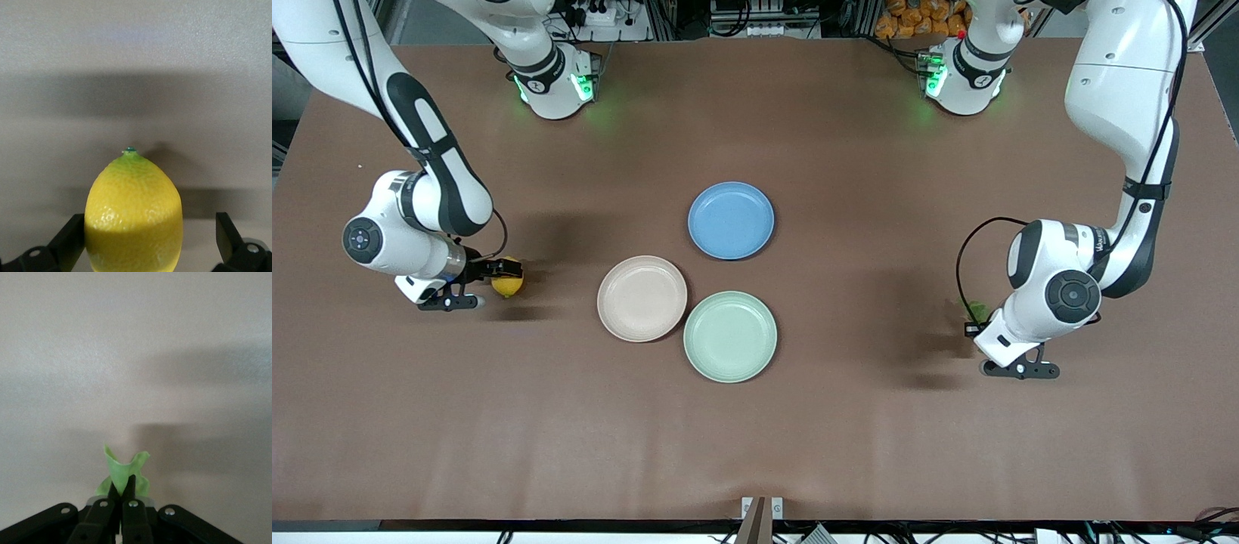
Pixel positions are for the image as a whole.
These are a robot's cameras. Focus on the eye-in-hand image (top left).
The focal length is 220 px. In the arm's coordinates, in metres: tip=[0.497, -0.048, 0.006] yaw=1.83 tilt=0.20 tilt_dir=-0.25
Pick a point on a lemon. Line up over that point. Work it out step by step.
Lemon: at (134, 213)
Where the gripper would land: (154, 206)
Gap right in the image: about -0.002 m
Gap up in the image: about 0.033 m (as if seen from straight overhead; perspective puts the point's pixel below the landing spot)
Image right, in the arm's axes = (cos(yaw), sin(yaw)) = (cos(1.83), sin(1.83)) = (-0.256, 0.967)
Image up, in the arm's axes = (-sin(yaw), cos(yaw)) = (-0.967, -0.256)
Move = gap right * image right + gap up * image up = -0.002 * (-0.256, 0.967) + 0.033 * (-0.967, -0.256) = (-0.031, -0.010) m
Target = tip + move = (0.497, -0.048) + (-0.031, -0.010) = (0.466, -0.058) m
Distance to move = sqrt((-0.031)^2 + (-0.010)^2) = 0.033 m
Already lined up (within 0.02 m)? 0.033 >= 0.02, so no
